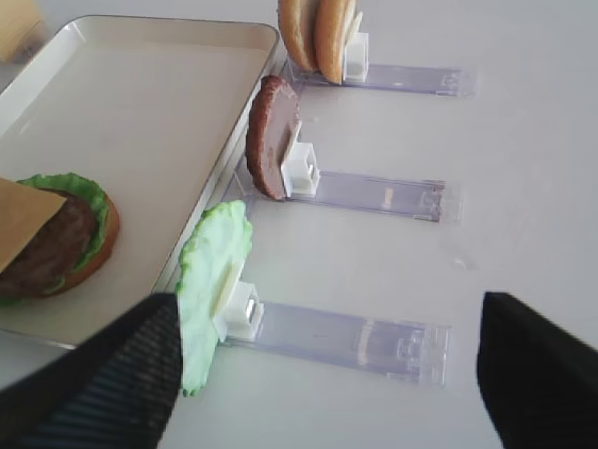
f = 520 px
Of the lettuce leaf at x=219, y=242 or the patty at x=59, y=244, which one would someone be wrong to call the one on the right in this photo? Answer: the patty
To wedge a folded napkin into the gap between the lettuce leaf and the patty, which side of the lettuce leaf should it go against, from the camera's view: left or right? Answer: left
